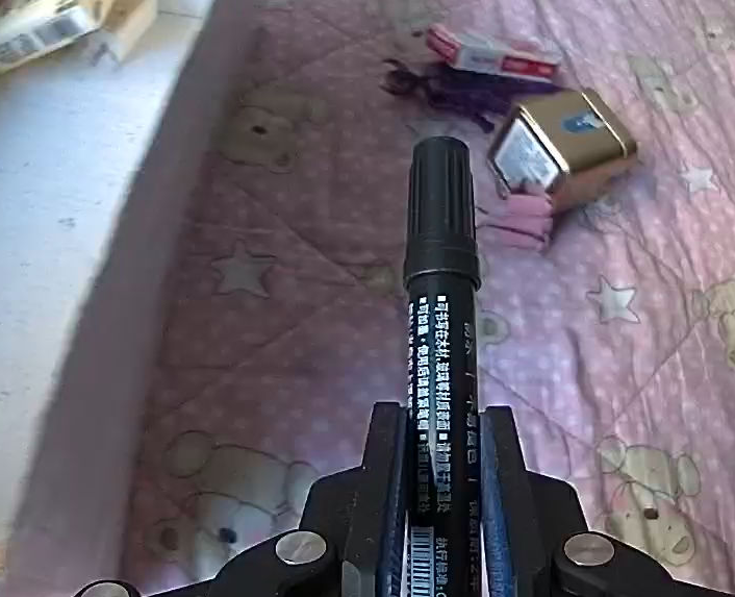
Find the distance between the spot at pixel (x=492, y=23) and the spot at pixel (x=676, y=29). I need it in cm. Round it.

~18 cm

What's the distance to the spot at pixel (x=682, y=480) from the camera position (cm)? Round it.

~26 cm

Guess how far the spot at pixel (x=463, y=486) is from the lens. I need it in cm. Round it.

~11 cm

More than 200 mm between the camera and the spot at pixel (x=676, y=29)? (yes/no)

yes

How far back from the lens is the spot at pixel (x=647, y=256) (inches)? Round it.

~12 in

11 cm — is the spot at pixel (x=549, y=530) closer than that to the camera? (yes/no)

yes

